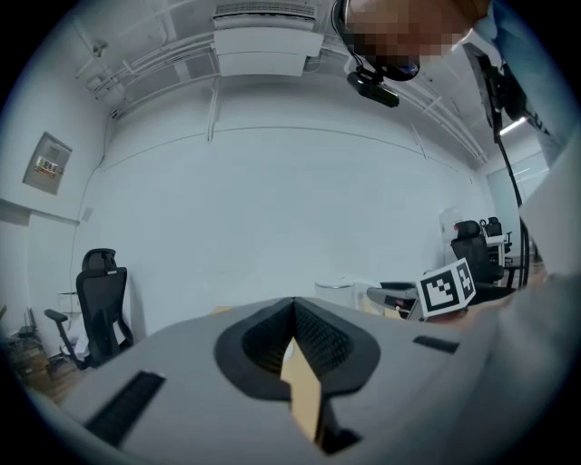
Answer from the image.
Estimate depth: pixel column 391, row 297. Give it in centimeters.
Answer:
21.0
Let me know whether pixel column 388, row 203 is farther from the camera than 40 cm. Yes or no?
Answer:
yes
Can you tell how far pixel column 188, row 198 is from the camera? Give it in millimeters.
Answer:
819
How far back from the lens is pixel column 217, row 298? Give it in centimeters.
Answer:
77.3
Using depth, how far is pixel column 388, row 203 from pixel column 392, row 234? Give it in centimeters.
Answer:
27.1
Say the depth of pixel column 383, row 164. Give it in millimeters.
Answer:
1089
